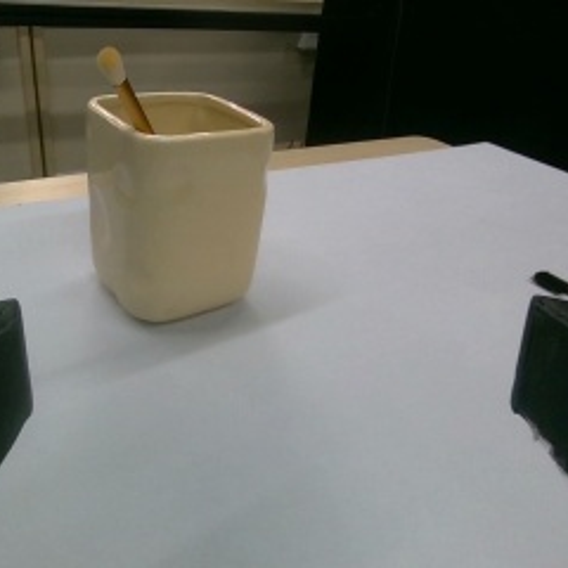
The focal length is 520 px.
Compared with the spot now at the image centre, does the cream square cup slip out of the picture later or earlier when the camera turns right?
Earlier.
With x increasing rightward, is the step dx from the image centre to the cream square cup positive?
No.
